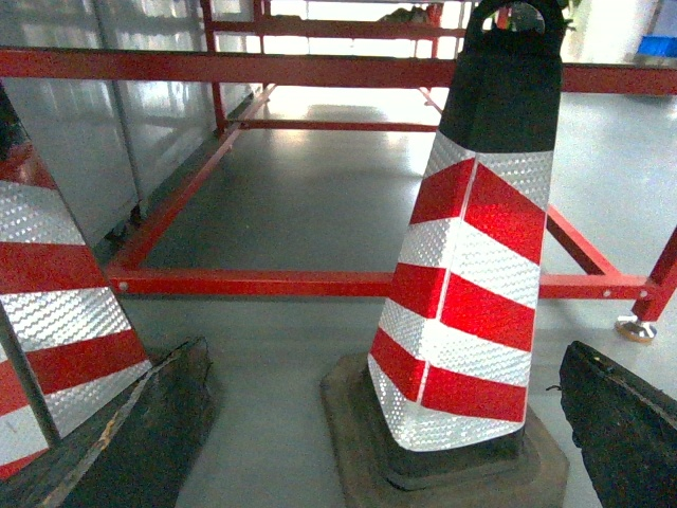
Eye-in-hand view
(1) Are the camera and the red-and-white striped cone at <465, 287> separated by more than 100 centimetres?
A: Yes
B: No
Solution: B: No
(2) The spot at <126, 36> or the spot at <26, 23>, which one's closer?
A: the spot at <126, 36>
B: the spot at <26, 23>
Solution: B: the spot at <26, 23>
(3) Identify the one closer to the camera: the spot at <114, 368> or the spot at <585, 387>.
A: the spot at <114, 368>
B: the spot at <585, 387>
Solution: B: the spot at <585, 387>
